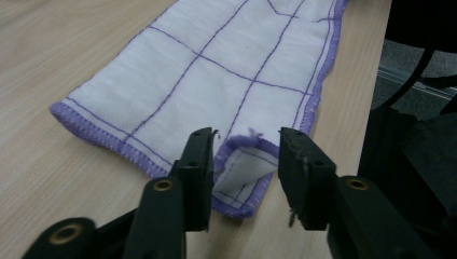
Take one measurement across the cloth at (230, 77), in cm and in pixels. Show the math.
Actual size ≈ 13.9 cm
Opposite edges: (144, 30), (313, 123)
Size in the image = √((313 − 144)² + (123 − 30)²) = 193 px
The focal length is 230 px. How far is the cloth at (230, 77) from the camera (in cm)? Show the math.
Depth = focal length × actual size ÷ size in the image = 230 × 13.9 ÷ 193 = 16.6 cm
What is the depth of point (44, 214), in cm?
11.2
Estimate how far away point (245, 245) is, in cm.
11.1
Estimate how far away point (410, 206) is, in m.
0.224
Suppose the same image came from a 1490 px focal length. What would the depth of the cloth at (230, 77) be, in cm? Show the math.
Depth = focal length × actual size ÷ size in the image = 1490 × 13.9 ÷ 193 = 107.3 cm
